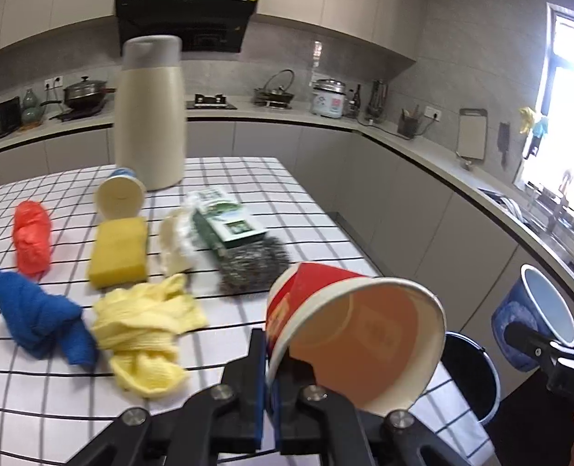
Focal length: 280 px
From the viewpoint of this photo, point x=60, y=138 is 1178 mm away.
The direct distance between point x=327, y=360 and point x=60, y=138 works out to 1812 mm.
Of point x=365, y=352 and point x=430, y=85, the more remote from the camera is point x=430, y=85.
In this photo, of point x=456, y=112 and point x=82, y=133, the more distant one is point x=456, y=112.
